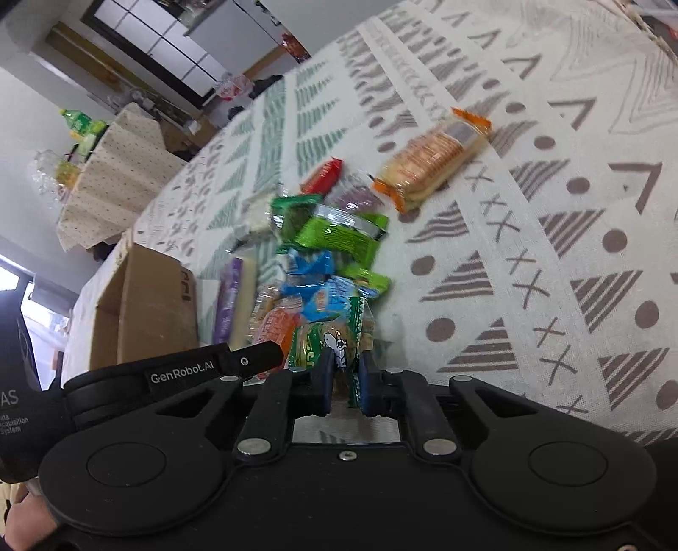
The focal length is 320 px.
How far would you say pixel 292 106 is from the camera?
1.424 ft

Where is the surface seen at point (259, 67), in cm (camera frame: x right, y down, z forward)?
(-73.0, -174.5, 210.7)

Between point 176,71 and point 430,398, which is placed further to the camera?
point 176,71

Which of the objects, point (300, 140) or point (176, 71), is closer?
point (300, 140)

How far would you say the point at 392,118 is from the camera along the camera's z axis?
283 mm

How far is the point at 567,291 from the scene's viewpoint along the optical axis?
14.0cm

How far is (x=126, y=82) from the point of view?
6.833 ft

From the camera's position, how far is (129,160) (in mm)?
791

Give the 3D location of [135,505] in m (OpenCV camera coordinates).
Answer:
(-0.035, 0.037, 0.032)

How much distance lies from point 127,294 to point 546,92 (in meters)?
0.43

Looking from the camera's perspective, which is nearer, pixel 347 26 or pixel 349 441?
pixel 349 441

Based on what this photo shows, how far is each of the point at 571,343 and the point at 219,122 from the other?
248.3 centimetres

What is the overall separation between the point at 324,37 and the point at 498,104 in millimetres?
1405

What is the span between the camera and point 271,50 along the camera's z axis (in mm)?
2018

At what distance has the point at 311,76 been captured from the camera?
1.459ft

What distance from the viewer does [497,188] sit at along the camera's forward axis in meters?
0.19

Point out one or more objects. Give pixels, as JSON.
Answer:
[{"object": "green packet", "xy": [328, 343]}]

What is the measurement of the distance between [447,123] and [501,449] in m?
0.22
